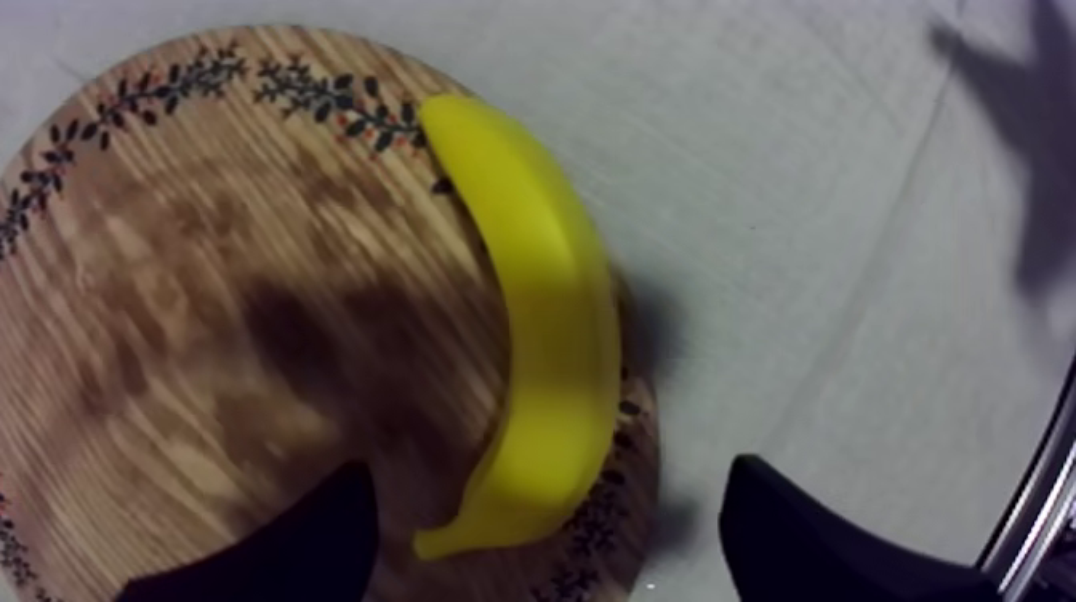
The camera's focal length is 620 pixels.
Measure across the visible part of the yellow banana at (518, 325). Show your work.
Real size: about 14.2 cm
Opposite edges: (515, 544), (522, 127)
Size in pixels = sqrt((522 - 515)^2 + (544 - 127)^2) = 417 px
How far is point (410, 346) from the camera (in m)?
0.222
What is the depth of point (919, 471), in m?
0.231
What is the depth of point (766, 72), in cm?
22.3
